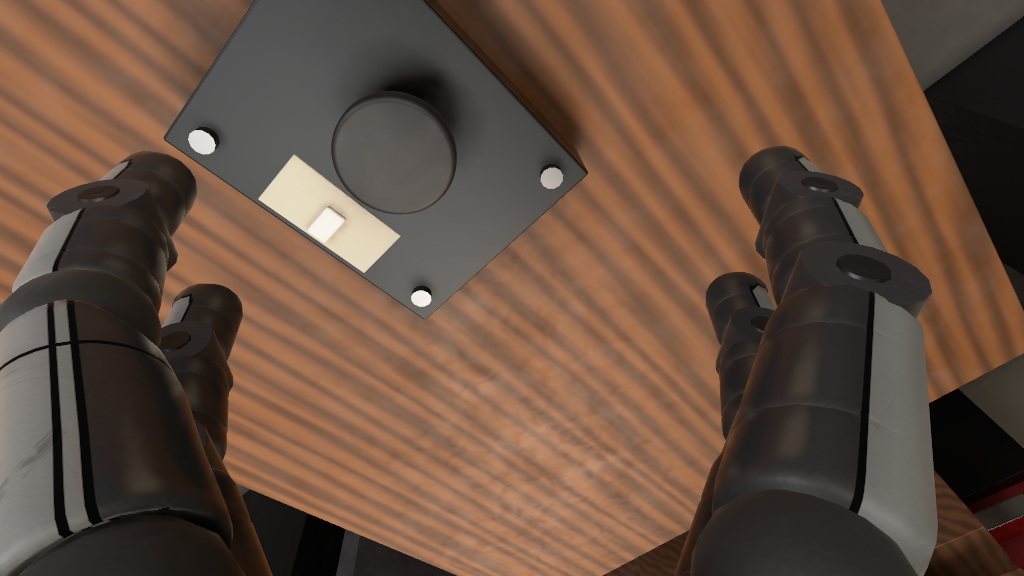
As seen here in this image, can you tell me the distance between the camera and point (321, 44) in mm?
304

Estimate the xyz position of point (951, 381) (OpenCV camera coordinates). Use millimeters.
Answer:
(507, 108, 587)

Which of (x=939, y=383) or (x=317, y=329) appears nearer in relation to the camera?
(x=317, y=329)

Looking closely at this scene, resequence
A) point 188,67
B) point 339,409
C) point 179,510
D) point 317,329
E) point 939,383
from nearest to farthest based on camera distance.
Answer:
point 179,510
point 188,67
point 317,329
point 339,409
point 939,383

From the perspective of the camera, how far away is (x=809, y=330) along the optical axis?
0.215 feet

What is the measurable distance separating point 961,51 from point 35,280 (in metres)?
1.706

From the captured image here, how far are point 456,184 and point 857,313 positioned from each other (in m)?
0.315

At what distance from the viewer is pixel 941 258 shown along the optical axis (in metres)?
0.486

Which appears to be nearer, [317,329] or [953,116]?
[317,329]

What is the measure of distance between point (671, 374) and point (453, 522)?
0.353 meters

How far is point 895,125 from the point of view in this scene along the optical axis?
0.407 m

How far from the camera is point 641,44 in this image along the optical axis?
14.15 inches

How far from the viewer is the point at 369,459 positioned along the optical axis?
589mm

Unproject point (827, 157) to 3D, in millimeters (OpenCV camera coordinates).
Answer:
(259, -107, 418)

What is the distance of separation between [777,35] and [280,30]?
33.2 cm

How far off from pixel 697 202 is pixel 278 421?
473 millimetres

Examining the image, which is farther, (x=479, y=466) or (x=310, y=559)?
(x=310, y=559)

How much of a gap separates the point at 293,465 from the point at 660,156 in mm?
513

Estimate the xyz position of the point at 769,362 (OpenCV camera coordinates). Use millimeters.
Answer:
(33, 10, 65)

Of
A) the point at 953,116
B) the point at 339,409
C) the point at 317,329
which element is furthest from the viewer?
the point at 953,116

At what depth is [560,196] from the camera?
0.371 metres

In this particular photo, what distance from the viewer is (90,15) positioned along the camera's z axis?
32.5cm

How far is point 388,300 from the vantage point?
46.6cm
